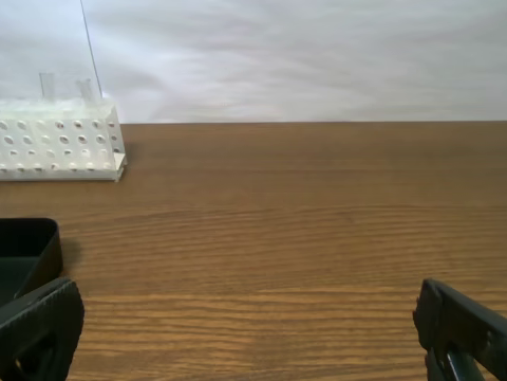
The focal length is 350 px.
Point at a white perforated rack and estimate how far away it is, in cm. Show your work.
Location: (34, 141)
Endpoints: (38, 101), (39, 179)
Span in the image = sqrt((39 - 38)^2 + (179 - 101)^2) = 78 px
True span ≈ 9.9 cm
Distance from the camera = focal length * true span / span in the image = 350 * 9.9 / 78 = 44.4 cm
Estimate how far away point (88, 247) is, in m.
0.353
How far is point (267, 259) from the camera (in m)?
0.346
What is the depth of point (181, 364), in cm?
25.4
